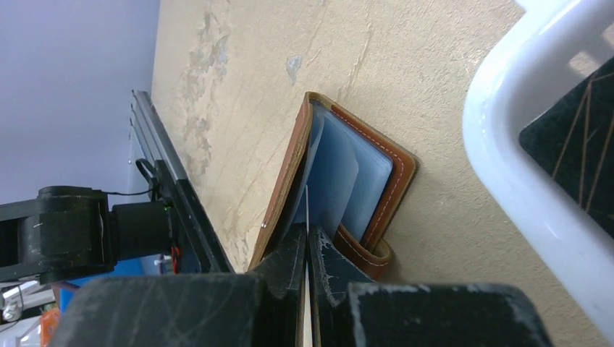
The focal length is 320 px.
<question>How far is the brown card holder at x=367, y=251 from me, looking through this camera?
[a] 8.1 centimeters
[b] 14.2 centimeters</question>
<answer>b</answer>
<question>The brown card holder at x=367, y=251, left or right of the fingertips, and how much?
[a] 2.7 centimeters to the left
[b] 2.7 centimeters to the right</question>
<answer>b</answer>
